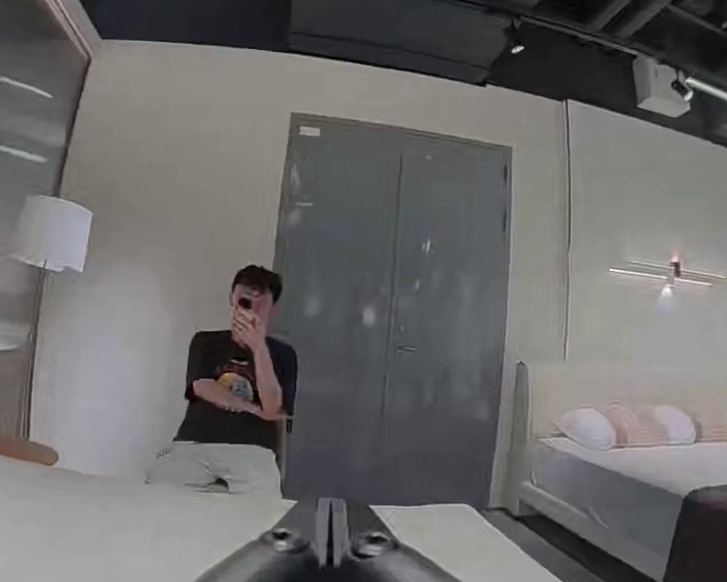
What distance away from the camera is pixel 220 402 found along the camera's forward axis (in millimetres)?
1784

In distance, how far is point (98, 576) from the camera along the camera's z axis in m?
0.708

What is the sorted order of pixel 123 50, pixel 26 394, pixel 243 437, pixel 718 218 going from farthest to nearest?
pixel 718 218
pixel 123 50
pixel 26 394
pixel 243 437

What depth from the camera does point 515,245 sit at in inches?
127.22

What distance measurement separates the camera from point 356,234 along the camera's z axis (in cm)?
308.2

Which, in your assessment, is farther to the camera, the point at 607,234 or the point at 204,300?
the point at 607,234

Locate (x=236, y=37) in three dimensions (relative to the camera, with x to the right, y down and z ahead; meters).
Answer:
(-0.830, -1.674, 3.105)

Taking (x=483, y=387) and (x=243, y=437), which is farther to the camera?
(x=483, y=387)

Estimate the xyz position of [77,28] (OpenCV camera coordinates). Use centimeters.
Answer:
(-172.7, -159.5, 258.2)

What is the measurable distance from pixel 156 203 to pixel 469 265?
76.12 inches

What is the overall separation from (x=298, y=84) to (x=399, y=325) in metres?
1.640

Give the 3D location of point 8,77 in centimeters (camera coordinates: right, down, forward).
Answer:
(-173.2, -104.2, 201.2)

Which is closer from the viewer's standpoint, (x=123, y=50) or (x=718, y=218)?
(x=123, y=50)

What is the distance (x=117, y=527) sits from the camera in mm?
932

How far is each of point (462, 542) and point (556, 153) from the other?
2.935 meters

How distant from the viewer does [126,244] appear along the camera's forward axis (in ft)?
9.251

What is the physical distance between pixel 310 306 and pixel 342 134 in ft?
3.580

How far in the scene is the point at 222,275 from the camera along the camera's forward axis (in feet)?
9.485

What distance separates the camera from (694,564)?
1406 millimetres

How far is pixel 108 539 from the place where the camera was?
863 millimetres

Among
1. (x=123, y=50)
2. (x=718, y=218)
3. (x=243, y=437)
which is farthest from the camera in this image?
(x=718, y=218)

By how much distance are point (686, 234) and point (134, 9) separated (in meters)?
4.334

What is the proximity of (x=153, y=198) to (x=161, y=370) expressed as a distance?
1.014m
